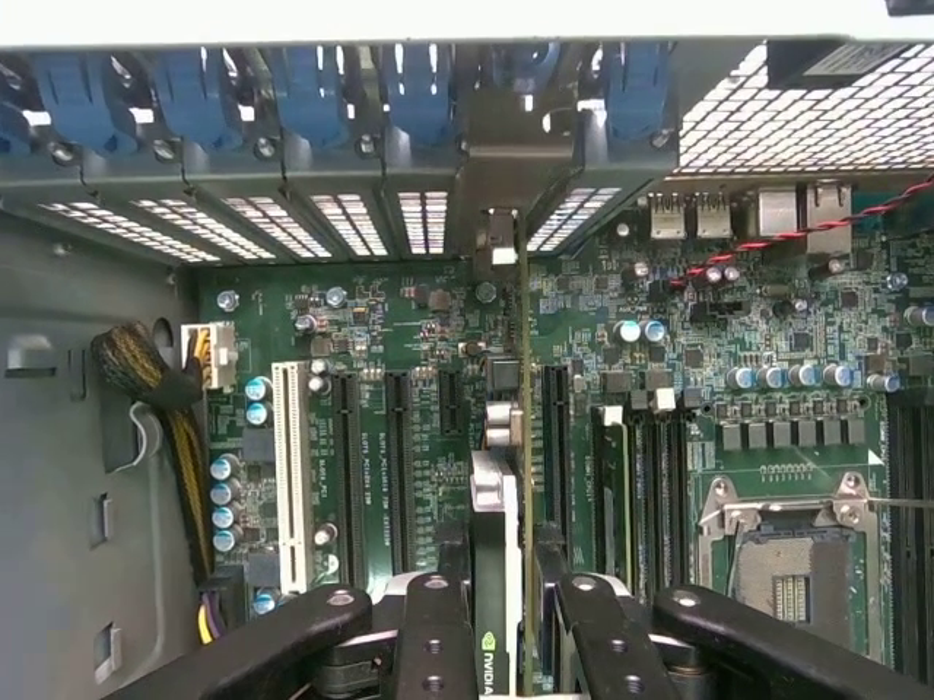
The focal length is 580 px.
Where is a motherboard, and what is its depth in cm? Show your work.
Location: (715, 411)
Endpoints: (209, 432), (923, 432)
Apparent size = 923 − 209 = 714 px
Actual size ≈ 28.7 cm
Distance from the camera = focal length × actual size / apparent size = 580 × 28.7 / 714 = 23.3 cm
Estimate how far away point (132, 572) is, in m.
0.179
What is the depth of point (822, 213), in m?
0.204
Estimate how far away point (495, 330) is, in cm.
22.7
